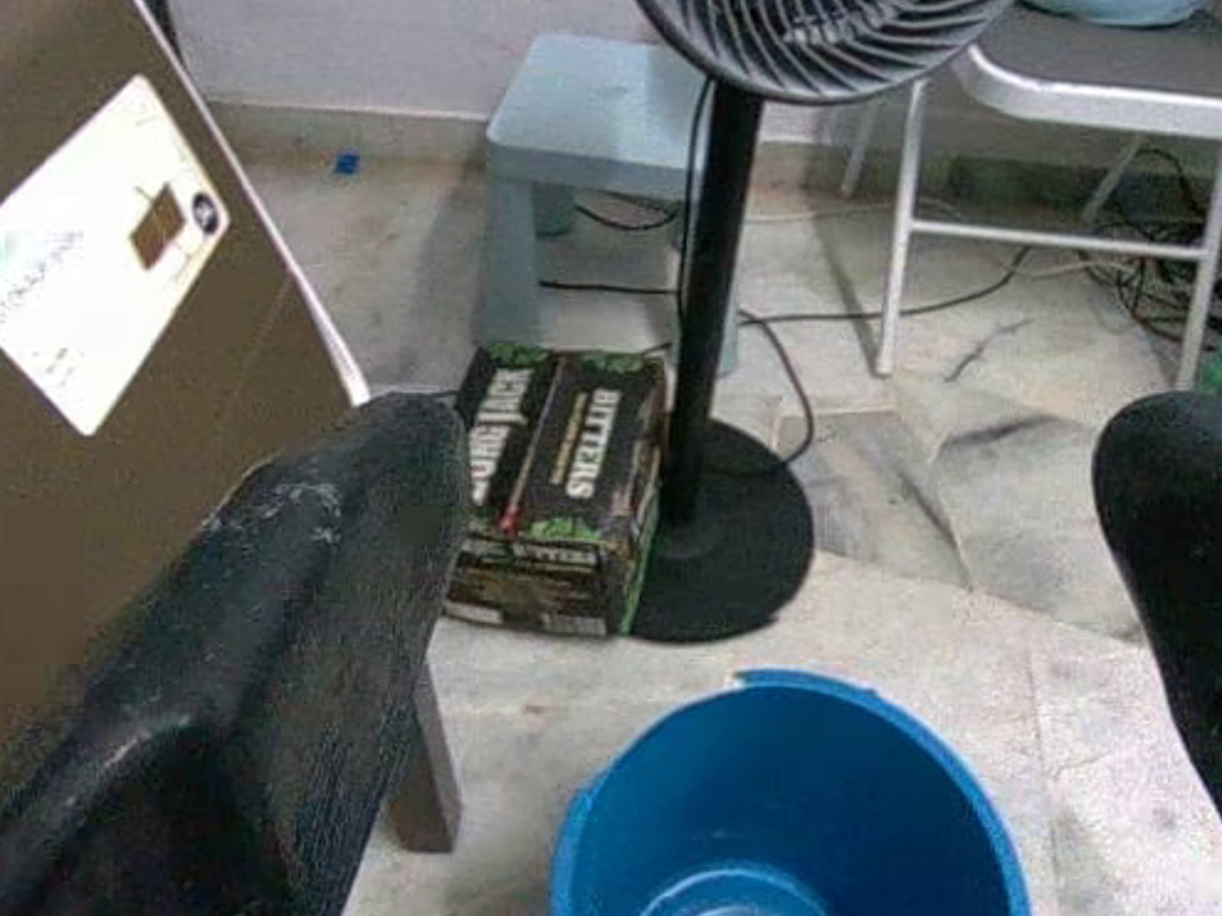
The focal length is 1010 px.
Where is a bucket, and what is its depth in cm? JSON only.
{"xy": [781, 843], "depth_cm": 76.4}
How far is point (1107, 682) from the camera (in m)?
0.954
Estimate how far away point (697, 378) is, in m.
0.882
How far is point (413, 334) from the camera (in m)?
1.162
